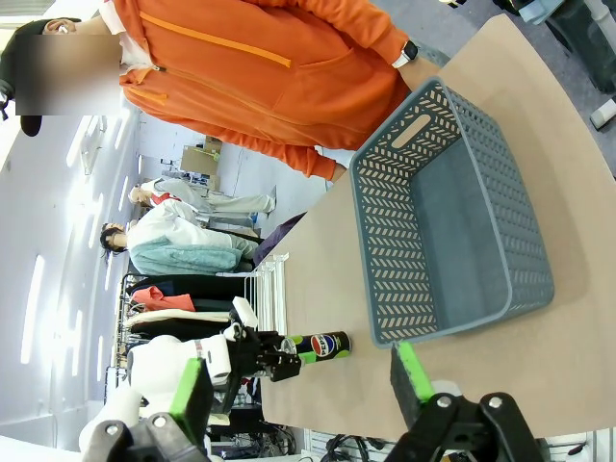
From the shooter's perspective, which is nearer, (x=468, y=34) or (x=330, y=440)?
(x=330, y=440)

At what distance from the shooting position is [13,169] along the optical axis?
2.365m

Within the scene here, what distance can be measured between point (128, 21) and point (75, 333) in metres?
4.280

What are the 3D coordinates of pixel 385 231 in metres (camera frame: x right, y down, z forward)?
(0.115, -0.010, 0.515)

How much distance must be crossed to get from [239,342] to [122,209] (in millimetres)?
5309

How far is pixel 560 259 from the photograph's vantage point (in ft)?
1.097

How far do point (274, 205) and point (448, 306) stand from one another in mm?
2833

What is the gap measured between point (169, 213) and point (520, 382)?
6.587 ft

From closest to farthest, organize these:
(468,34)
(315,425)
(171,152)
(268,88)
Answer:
(268,88)
(315,425)
(468,34)
(171,152)

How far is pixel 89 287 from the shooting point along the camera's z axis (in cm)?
400.1

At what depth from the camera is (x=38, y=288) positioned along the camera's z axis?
9.247 ft

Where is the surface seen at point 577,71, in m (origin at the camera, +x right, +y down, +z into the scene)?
(0.934, -0.579, 0.850)

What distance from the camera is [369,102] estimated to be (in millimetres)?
652

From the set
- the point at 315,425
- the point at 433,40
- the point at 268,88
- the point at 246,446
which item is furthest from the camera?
the point at 246,446

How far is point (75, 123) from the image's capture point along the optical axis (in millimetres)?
3385

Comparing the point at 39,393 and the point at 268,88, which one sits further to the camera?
the point at 39,393

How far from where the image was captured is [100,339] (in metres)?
4.185

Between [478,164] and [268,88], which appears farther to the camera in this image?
[268,88]

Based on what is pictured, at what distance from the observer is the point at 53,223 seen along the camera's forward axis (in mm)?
3124

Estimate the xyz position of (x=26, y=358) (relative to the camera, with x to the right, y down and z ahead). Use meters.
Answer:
(-2.805, 1.200, 2.490)

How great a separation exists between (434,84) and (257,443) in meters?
2.817

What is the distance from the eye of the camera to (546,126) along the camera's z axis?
360 mm

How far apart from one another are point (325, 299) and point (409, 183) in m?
0.404
